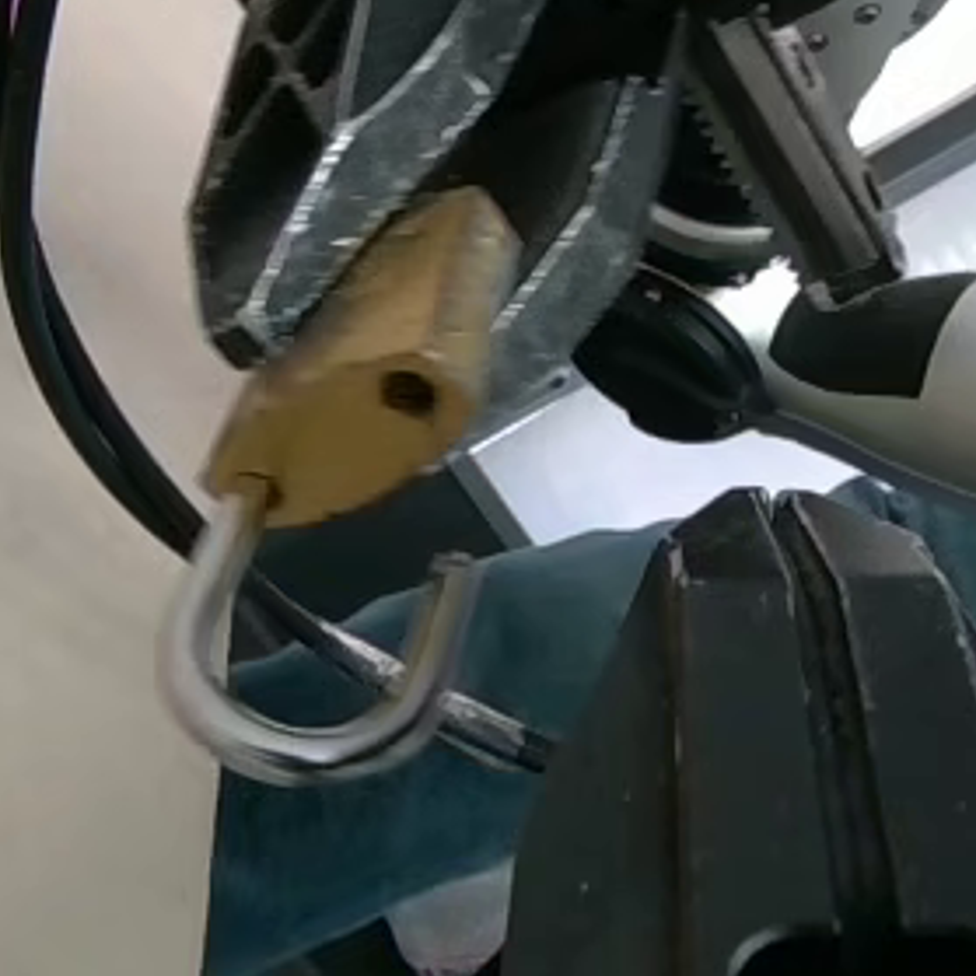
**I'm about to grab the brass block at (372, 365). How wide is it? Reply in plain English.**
Something like 1.5 centimetres.

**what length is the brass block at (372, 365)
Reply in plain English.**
Estimated 3.0 centimetres.

